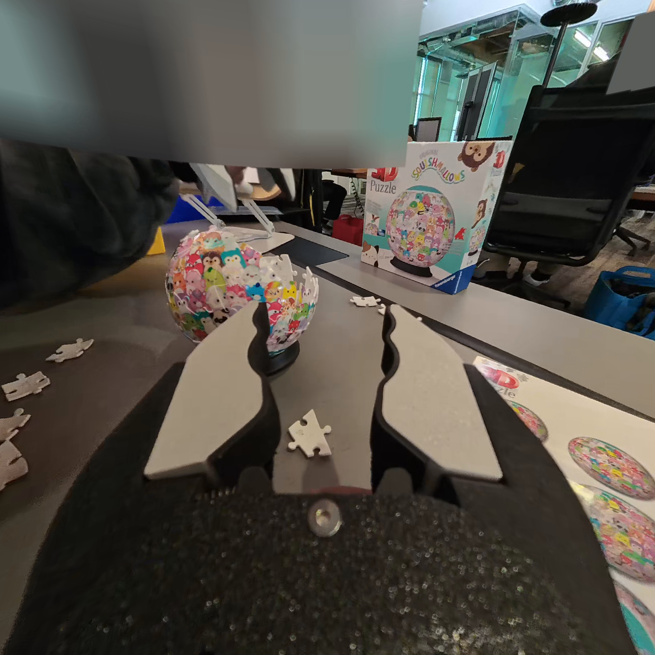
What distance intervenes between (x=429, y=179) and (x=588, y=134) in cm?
124.0

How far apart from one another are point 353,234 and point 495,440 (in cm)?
265.5

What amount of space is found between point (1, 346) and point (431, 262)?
53.6 centimetres

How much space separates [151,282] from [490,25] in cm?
619.4

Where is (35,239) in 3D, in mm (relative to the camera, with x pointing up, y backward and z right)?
(88, -275, -291)

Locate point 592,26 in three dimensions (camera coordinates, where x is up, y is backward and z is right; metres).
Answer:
(3.876, -3.542, 3.418)

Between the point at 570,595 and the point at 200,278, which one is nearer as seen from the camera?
the point at 570,595

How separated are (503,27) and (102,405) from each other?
20.937 ft

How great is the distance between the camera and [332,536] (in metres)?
0.047

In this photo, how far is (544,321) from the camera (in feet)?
1.154

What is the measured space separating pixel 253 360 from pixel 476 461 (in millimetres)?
68

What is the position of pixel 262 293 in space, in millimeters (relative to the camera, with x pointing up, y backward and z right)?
(25, -200, -47)

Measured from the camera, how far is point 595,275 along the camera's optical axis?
2283 millimetres

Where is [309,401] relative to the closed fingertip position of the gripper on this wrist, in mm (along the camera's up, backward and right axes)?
(-73, -91, -14)

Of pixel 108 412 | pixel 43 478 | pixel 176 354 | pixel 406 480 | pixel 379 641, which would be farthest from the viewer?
pixel 176 354

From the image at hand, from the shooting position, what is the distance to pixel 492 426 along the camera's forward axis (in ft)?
0.230

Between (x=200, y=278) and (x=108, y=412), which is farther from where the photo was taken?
(x=108, y=412)

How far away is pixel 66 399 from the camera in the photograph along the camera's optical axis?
23.2 centimetres

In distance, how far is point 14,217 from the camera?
0.257m

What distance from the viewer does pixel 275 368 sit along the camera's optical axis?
0.256m

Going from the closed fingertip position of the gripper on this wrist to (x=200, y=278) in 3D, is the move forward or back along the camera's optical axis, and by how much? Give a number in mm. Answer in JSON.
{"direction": "forward", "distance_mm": 50}

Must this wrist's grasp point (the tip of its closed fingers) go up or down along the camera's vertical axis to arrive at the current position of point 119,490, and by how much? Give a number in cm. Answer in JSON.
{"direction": "down", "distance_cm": 4.3}

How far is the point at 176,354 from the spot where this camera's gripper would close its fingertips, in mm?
215

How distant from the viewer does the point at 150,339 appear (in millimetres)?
307

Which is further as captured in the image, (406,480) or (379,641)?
(406,480)

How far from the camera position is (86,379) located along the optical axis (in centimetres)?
25.2

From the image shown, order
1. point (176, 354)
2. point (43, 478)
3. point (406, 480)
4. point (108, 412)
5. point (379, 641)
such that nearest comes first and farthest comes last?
point (379, 641)
point (406, 480)
point (43, 478)
point (108, 412)
point (176, 354)
